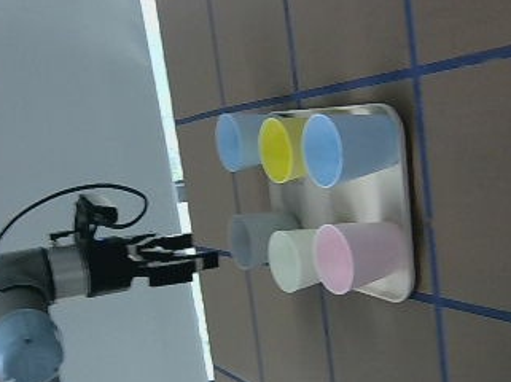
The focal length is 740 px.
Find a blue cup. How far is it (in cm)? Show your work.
Pixel: (237, 131)
Edges: (241, 113), (241, 169)
Span in the image = 169 − 113 = 56 px
Real span ≈ 7.2 cm
Depth = focal length × real span / span in the image = 740 × 7.2 / 56 = 95.1 cm
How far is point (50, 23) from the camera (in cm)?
209.9
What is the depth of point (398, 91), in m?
0.775
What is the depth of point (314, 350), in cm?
106.8
